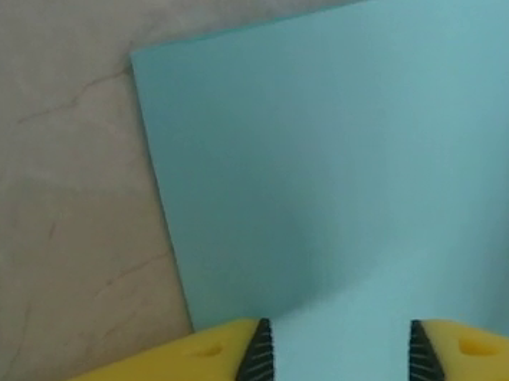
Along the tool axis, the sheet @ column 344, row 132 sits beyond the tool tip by 2.7 cm.
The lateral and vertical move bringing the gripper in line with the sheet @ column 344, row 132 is 0.1 cm right and 2.6 cm up.
